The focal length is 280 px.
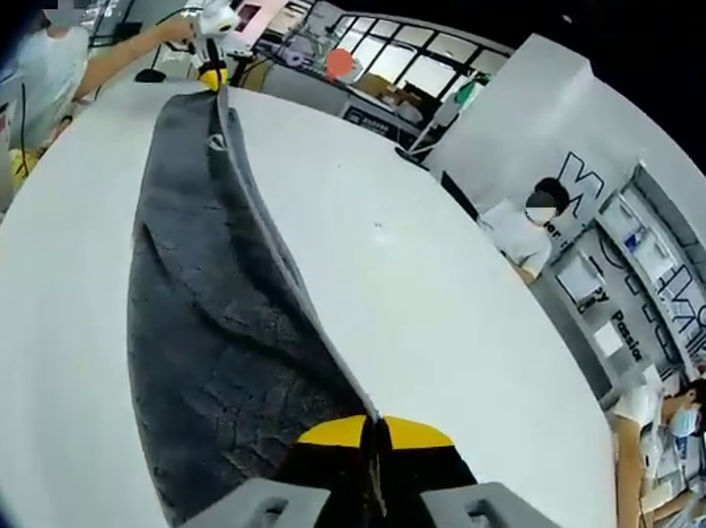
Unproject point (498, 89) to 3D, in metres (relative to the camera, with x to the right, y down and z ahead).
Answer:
(1.520, -1.948, 2.259)

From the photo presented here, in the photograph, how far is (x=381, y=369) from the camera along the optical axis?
264 millimetres

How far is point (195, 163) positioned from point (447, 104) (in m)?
2.480

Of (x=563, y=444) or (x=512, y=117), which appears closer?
(x=563, y=444)

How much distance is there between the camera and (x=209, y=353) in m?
0.177

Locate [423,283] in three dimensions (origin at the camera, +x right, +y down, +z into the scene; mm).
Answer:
(112, 30, 427)

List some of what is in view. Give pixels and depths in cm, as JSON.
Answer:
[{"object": "towel", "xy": [203, 315], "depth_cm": 19.5}]

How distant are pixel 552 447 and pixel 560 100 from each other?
2975 millimetres

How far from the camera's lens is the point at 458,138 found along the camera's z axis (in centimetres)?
262.2

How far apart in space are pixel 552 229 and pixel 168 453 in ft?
8.559

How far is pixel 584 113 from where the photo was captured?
5.308 feet

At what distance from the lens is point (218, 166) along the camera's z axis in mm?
328

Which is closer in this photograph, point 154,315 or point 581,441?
point 154,315

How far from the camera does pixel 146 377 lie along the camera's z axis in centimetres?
14.1

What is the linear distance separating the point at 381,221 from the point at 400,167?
1.499ft

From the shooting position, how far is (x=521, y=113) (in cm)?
211.9

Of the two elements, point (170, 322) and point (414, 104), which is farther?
point (414, 104)

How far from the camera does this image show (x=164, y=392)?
14.2 centimetres
